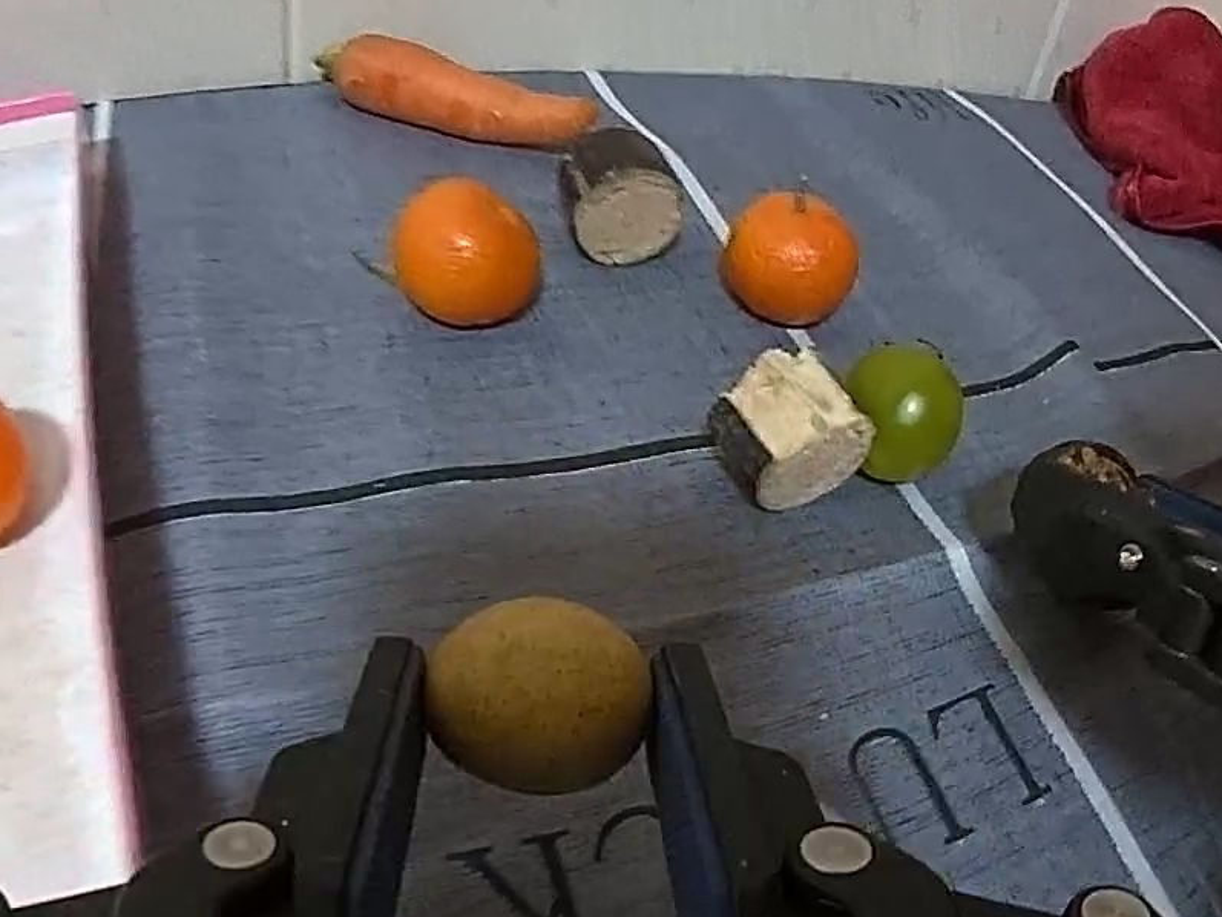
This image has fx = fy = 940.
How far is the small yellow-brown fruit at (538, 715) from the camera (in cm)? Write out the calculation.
Physical size ≈ 2.4 cm
Endpoints: (538, 597), (538, 793)
Apparent size = 793 - 597 = 196 px
Depth = focal length * physical size / apparent size = 940 * 2.4 / 196 = 11.5 cm
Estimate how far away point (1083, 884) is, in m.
0.152
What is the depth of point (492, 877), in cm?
14.9
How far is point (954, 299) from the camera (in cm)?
29.2
